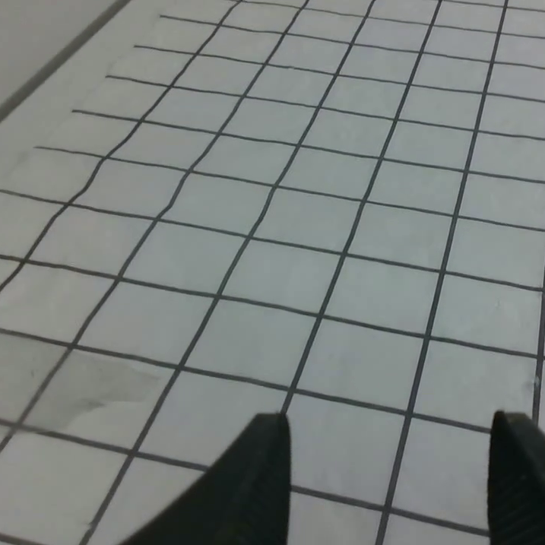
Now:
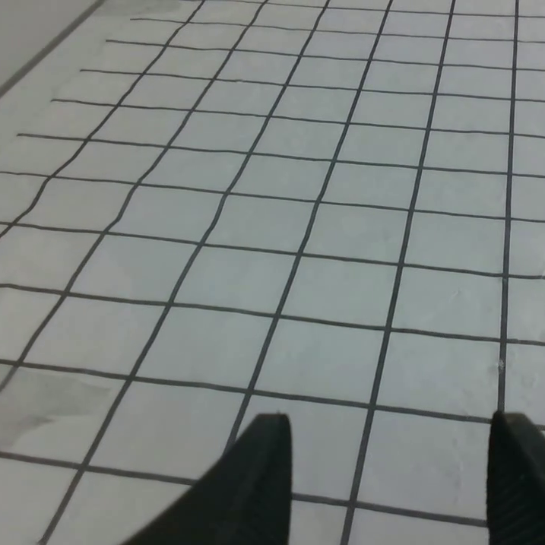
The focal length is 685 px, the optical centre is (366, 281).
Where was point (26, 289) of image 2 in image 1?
[81, 271]
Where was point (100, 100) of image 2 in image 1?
[154, 80]
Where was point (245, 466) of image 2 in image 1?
on the gripper
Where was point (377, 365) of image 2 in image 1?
[415, 372]
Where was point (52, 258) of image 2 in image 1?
[105, 241]
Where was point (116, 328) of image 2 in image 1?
[166, 317]
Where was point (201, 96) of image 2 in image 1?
[252, 81]
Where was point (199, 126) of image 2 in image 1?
[250, 113]
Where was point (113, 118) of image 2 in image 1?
[166, 99]
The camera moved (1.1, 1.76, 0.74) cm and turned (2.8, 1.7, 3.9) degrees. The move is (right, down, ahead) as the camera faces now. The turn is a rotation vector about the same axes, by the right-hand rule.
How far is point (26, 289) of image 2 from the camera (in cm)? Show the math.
In image 1: (81, 271)
Lens distortion: small
With the camera's turn undone = (81, 271) rotated by (-2.8, -1.7, -3.9) degrees = (58, 325)
Shift in y = 325 - 289 = 36 px
Pixels from centre = 325 - 281 = 44 px
Depth = (focal length × move down - pixels from centre × move ahead) / shift = (685 × 1.76 - 44 × 0.74) / 36 = (1205.6 - 32.56) / 36 = 1173.04 / 36 = 32.6 cm
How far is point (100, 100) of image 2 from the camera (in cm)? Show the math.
In image 1: (154, 80)
Lens distortion: small
With the camera's turn undone = (154, 80) rotated by (-2.8, -1.7, -3.9) degrees = (122, 129)
Shift in y = 129 - 100 = 29 px
Pixels from centre = 129 - 281 = -152 px
Depth = (focal length × move down - pixels from centre × move ahead) / shift = (685 × 1.76 - (-152) × 0.74) / 29 = (1205.6 - (-112.48)) / 29 = 1318.08 / 29 = 45.5 cm
